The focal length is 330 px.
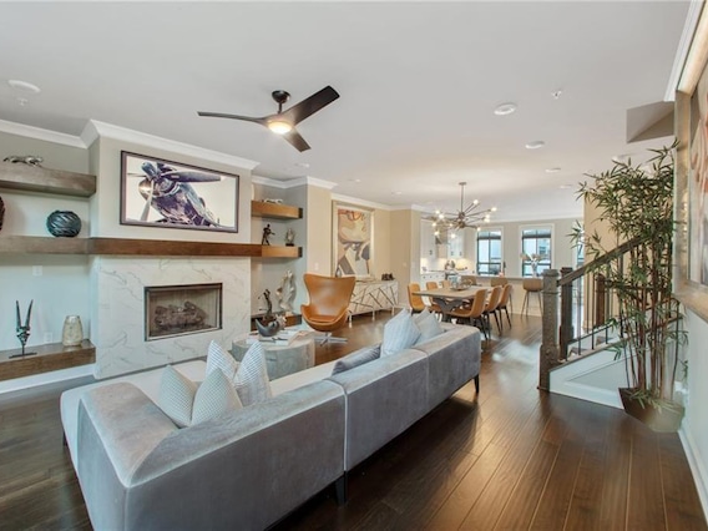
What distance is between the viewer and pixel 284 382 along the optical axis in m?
2.44

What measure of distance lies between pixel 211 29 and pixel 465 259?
10721 millimetres

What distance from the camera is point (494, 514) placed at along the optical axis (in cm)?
172

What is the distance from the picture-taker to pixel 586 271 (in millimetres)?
3245

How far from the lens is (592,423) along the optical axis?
2712 mm

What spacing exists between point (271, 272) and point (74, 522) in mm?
4524

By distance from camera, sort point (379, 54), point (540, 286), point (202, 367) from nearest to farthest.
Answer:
point (379, 54) < point (202, 367) < point (540, 286)

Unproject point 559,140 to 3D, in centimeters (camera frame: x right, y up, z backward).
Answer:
(234, 144, -393)

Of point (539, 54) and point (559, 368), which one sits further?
point (559, 368)

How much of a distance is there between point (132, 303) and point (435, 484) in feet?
11.9

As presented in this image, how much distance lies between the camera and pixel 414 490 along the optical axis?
188cm

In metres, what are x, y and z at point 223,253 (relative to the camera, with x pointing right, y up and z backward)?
(-1.77, 0.16, -4.44)

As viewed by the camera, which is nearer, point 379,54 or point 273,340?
point 379,54

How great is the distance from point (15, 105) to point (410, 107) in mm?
3628

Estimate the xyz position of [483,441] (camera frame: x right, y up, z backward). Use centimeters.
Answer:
(91, -125, -241)

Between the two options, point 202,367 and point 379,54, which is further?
point 202,367

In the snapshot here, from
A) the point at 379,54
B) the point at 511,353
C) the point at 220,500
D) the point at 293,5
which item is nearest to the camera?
the point at 220,500

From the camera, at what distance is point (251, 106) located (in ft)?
9.84

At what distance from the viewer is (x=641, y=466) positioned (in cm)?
217

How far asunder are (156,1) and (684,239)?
341 centimetres

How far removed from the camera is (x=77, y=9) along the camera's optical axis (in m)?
1.83

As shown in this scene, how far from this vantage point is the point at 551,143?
4047 mm

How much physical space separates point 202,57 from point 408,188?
4.77 m
